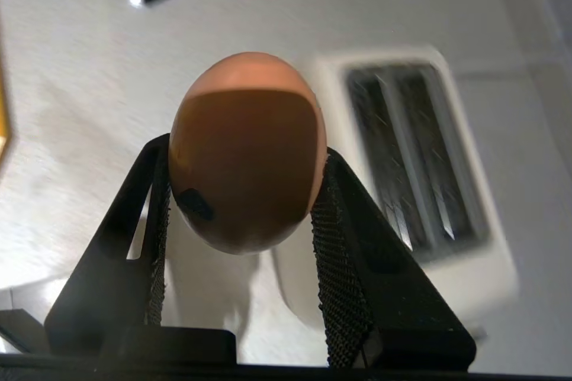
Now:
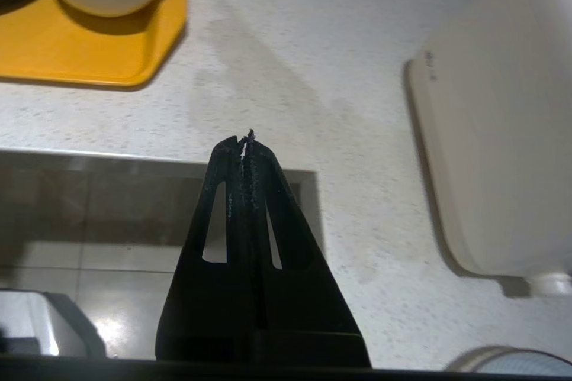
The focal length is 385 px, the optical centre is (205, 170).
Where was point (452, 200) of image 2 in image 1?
[290, 252]
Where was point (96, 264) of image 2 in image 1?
hidden
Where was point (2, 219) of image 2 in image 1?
out of view
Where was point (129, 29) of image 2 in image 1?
out of view
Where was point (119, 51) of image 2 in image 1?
out of view
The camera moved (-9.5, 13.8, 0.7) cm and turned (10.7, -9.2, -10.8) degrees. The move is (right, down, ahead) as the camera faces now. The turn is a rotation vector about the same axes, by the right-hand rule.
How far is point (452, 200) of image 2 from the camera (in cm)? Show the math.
Same point in image 1: (290, 252)
Lens distortion: small
Corrected for the turn = (290, 252) rotated by (-10.7, 9.2, 10.8) degrees = (339, 360)
Shift in y = 360 - 200 = 160 px
Pixels from centre = 360 - 170 = 190 px
Depth = (focal length · move down - pixels from centre · move ahead) / shift = (385 · 13.8 - 190 · 0.7) / 160 = (5313 - 133) / 160 = 5180 / 160 = 32.4 cm
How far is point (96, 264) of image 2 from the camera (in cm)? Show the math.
Same point in image 1: hidden, so can't triangulate
Depth by eye ≈ 110.6 cm
